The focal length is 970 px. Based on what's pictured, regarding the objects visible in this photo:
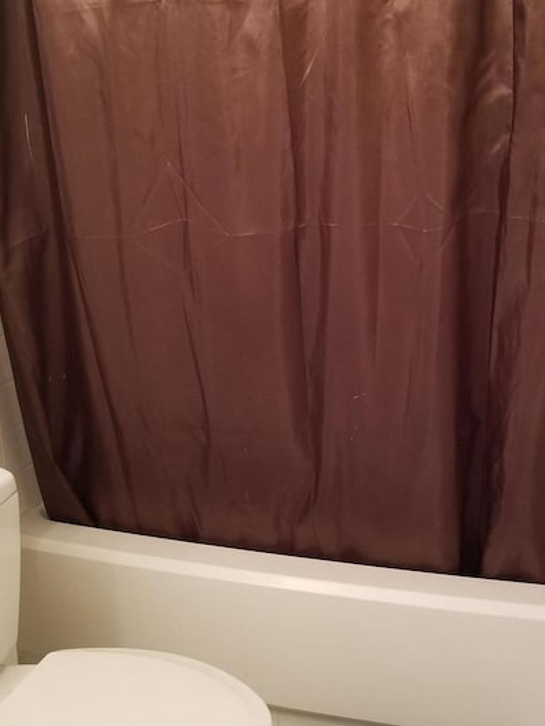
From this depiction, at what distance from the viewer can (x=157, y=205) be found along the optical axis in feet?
6.37

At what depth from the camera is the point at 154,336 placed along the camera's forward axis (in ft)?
6.64

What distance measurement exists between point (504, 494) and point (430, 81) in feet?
2.65

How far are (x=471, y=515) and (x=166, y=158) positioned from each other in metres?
0.95

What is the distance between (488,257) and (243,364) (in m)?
0.54

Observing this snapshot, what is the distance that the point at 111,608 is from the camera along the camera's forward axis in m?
2.07

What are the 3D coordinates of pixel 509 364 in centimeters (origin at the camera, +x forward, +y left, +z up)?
(183, -45, 0)

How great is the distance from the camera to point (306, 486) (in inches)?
80.5

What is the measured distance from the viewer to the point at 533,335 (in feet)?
5.80

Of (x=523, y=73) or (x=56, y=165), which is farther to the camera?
(x=56, y=165)

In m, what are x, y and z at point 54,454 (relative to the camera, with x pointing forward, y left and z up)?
(2.17, 0.49, -0.20)

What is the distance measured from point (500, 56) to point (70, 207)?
0.90m

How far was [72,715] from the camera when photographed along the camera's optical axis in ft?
4.87

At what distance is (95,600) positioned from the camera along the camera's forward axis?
81.7 inches

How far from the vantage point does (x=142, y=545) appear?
2.09 metres

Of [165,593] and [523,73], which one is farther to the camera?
[165,593]

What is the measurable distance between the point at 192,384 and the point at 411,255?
1.79ft

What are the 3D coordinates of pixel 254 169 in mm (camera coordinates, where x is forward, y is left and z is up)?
(1855, 34, 373)

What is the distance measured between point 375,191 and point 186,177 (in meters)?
0.38

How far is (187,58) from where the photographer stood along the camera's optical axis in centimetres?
184
